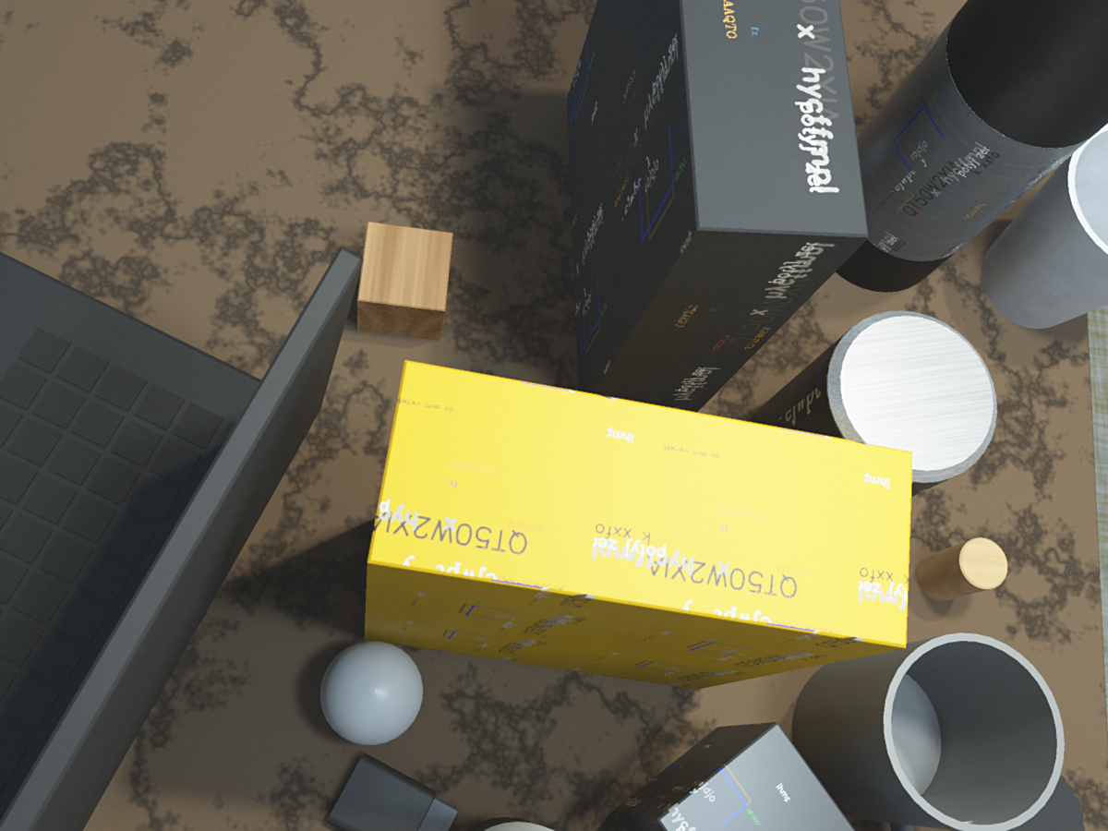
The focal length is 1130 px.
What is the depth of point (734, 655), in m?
0.386
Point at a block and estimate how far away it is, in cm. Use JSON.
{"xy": [403, 281], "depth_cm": 51.3}
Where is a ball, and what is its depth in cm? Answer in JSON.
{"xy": [371, 692], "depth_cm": 45.6}
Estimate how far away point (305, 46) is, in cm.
58.4
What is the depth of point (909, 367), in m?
0.463
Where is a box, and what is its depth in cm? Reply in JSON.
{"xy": [631, 535], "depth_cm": 31.7}
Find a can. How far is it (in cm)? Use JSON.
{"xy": [897, 394], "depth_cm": 45.8}
